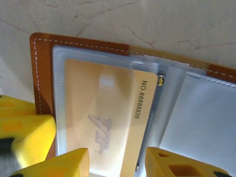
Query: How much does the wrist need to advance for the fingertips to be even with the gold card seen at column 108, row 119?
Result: 0.8 inches
